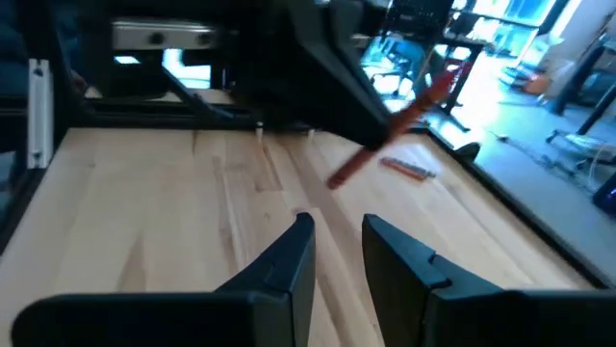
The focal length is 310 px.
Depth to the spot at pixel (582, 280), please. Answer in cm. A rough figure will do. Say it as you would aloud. forty-six centimetres
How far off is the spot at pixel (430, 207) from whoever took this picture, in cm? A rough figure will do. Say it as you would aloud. fifty-three centimetres
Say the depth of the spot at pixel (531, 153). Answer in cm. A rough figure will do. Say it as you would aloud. three hundred eight centimetres
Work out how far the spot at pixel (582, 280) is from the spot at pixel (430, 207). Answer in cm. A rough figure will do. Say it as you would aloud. twenty-four centimetres
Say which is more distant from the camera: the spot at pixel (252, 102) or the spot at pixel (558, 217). the spot at pixel (558, 217)
